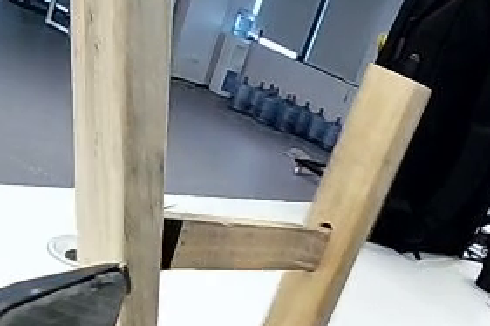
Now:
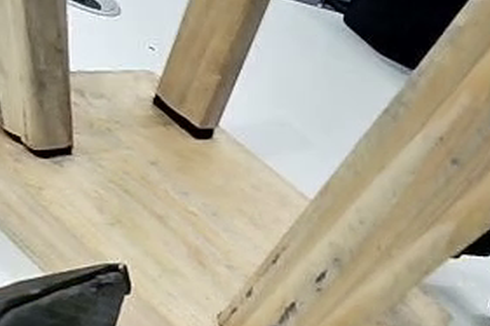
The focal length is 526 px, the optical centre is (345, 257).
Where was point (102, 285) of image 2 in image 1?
on the gripper
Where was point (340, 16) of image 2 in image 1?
hidden
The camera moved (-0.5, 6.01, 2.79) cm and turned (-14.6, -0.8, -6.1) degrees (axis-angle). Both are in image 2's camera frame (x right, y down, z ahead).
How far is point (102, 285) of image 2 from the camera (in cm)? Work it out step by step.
Same point in image 1: it moves with the camera, so can't triangulate
Estimated depth ≈ 9.1 cm
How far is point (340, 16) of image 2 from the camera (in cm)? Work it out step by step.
Same point in image 1: hidden, so can't triangulate
Estimated depth ≈ 82.6 cm
